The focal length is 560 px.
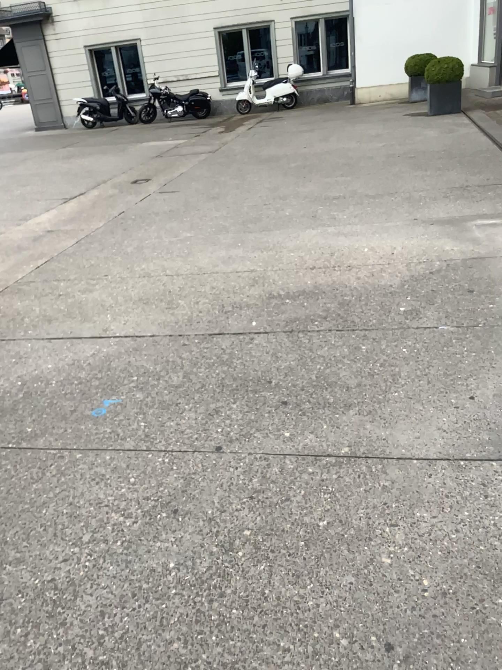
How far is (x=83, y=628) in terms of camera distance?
1.73 metres

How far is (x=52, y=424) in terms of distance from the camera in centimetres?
282

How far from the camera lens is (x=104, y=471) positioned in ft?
7.90

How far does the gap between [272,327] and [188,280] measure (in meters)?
1.23

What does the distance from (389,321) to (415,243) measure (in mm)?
1556

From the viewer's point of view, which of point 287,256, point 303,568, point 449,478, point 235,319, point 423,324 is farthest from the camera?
point 287,256

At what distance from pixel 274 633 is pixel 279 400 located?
1.22 metres

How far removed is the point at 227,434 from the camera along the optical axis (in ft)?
8.29

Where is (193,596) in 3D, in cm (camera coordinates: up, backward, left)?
(-85, -177, 18)

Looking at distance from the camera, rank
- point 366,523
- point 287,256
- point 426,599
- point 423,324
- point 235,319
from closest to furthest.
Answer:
1. point 426,599
2. point 366,523
3. point 423,324
4. point 235,319
5. point 287,256

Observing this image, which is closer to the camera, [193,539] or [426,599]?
[426,599]

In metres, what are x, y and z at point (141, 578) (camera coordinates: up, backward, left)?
(-0.83, -1.87, 0.36)

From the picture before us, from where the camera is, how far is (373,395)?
8.73ft

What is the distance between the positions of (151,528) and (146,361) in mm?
1354

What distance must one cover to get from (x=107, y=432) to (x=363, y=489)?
1250 millimetres

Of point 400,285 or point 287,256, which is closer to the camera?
point 400,285

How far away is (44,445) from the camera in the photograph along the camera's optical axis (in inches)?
105

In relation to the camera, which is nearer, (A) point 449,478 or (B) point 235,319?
(A) point 449,478

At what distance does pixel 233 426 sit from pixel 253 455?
241 millimetres

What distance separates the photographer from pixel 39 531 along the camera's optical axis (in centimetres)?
214

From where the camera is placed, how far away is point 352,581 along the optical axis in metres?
1.75

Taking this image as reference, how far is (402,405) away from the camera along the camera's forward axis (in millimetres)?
2555

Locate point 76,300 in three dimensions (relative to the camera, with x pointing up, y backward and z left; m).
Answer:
(0.21, -4.37, 1.35)
